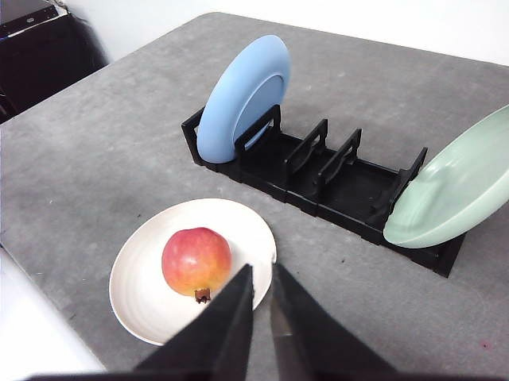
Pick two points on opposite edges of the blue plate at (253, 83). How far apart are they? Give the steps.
Real size ≈ 18.2 cm
Edges: (198, 151), (286, 47)
Size in pixels = √((286 - 198)² + (151 - 47)²) = 136 px
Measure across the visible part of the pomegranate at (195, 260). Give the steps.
Real size ≈ 7.4 cm
Edges: (180, 293), (211, 230)
Size in pixels = √((211 - 180)² + (293 - 230)²) = 70 px
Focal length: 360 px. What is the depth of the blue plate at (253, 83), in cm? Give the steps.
Depth = focal length · real size / size in pixels = 360 · 18.2 / 136 = 48.2 cm
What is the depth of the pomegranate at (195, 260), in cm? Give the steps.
Depth = focal length · real size / size in pixels = 360 · 7.4 / 70 = 38.1 cm
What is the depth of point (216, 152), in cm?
49.1
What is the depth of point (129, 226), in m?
0.52
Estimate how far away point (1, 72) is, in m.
1.45
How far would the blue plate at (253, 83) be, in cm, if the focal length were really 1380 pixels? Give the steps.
Depth = focal length · real size / size in pixels = 1380 · 18.2 / 136 = 184.7 cm
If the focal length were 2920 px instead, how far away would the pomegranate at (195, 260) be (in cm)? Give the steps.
Depth = focal length · real size / size in pixels = 2920 · 7.4 / 70 = 308.7 cm
